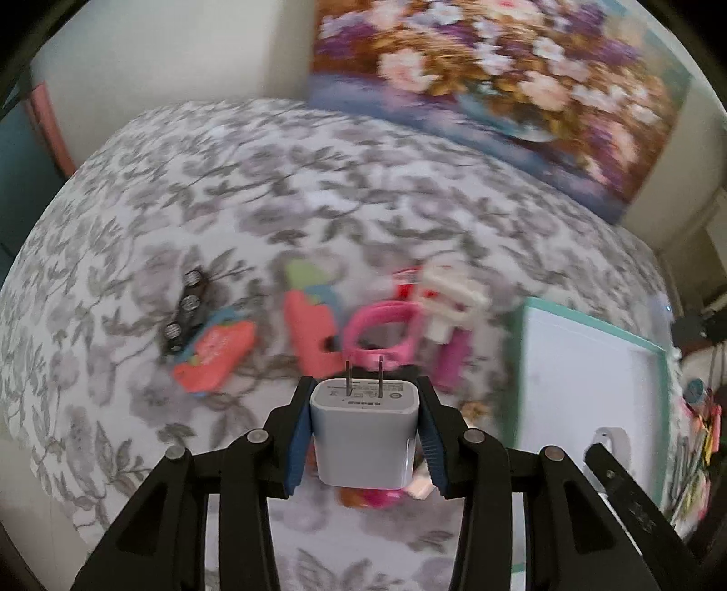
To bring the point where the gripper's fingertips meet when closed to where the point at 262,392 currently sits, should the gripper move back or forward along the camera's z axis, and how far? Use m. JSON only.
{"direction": "forward", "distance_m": 0.059}

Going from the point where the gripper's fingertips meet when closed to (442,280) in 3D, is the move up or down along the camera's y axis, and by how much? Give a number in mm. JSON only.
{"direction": "up", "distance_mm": 57}

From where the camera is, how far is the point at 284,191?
0.273 meters

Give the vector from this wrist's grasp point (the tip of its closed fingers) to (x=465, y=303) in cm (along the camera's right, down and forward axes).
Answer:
(7.2, -4.1, 5.5)

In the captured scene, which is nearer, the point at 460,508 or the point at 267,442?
the point at 267,442

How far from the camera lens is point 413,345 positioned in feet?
0.545

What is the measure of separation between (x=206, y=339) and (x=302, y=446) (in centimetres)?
13.8

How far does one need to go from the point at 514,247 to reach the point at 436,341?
162mm

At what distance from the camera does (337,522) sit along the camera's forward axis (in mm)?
154

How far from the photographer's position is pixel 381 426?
0.094m

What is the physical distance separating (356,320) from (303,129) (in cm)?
31.7

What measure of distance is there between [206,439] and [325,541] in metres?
0.114

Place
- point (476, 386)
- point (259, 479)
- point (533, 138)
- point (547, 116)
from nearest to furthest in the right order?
point (259, 479)
point (476, 386)
point (547, 116)
point (533, 138)

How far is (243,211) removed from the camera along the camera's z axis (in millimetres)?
257

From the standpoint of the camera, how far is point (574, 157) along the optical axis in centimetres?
29.3

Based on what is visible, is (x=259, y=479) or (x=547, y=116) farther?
(x=547, y=116)

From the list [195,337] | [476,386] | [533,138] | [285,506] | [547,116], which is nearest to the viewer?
[285,506]

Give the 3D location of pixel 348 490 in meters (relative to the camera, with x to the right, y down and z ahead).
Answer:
(-0.008, 0.102, 0.137)

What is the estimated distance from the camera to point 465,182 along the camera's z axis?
0.311 meters

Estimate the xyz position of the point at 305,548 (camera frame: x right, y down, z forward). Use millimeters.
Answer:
(-40, 168, 142)

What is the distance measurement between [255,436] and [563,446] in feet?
0.840

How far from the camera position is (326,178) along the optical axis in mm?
287

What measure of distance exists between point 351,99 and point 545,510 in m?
0.490

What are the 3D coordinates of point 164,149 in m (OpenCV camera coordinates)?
(-0.324, -0.266, 0.311)

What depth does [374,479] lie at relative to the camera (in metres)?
0.094

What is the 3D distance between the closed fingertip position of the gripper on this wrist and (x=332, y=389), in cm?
2.9

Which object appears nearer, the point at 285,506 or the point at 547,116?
the point at 285,506
